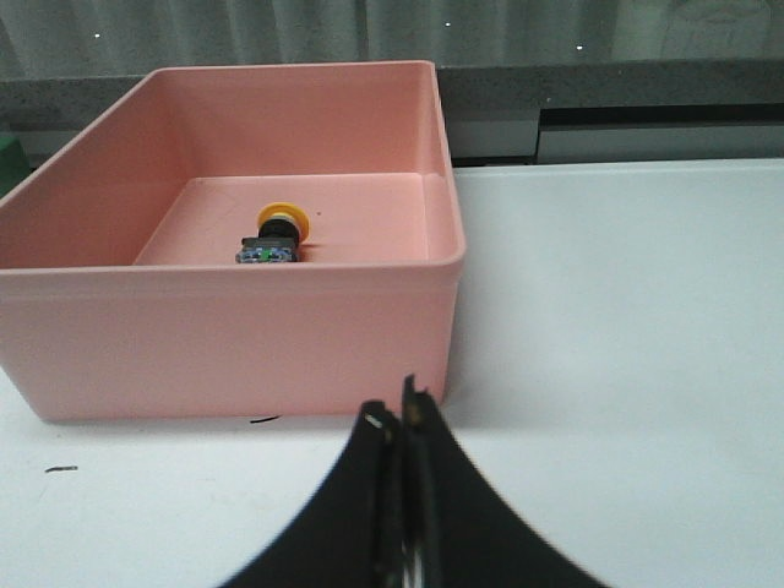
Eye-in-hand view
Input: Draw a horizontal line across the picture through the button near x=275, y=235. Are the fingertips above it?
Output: no
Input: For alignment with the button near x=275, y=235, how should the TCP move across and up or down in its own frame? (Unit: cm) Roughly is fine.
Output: left by 8 centimetres and down by 5 centimetres
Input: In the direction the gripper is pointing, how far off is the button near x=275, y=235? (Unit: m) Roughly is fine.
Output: ~0.31 metres
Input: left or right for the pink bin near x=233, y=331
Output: left
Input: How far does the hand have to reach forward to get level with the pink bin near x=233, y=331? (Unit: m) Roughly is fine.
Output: ~0.16 metres
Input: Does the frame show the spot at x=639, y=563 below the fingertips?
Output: yes
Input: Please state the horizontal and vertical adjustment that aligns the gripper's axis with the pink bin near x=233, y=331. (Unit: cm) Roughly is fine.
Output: left by 8 centimetres and down by 5 centimetres
